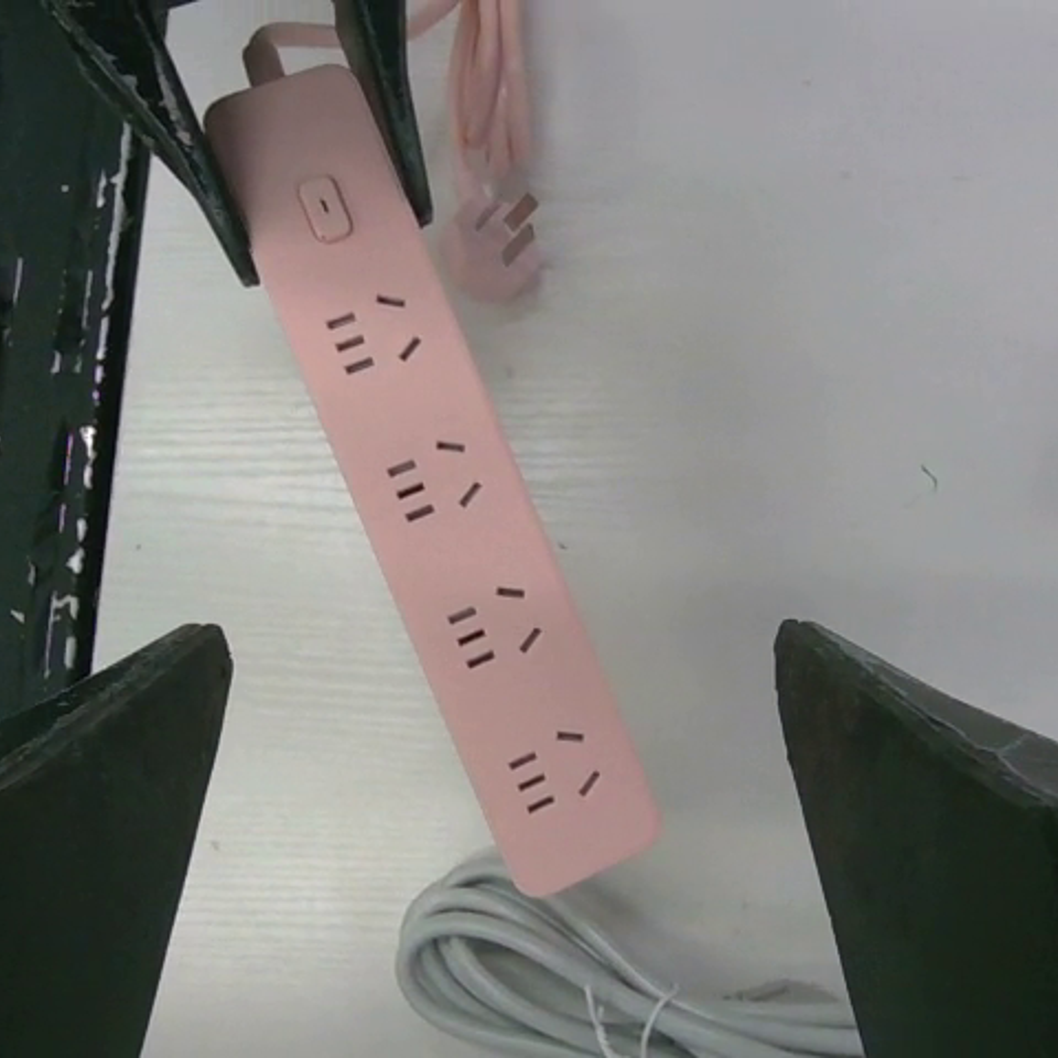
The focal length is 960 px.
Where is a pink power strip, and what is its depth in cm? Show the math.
Location: (338, 252)
Opposite edges: (270, 82), (597, 872)
Span in pixels = √((597 − 270)² + (872 − 82)²) = 855 px
Actual span ≈ 22.6 cm
Distance = focal length × actual span / span in pixels = 960 × 22.6 / 855 = 25.4 cm
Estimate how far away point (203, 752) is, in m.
0.136
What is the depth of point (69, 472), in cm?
36.3
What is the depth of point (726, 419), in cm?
35.6
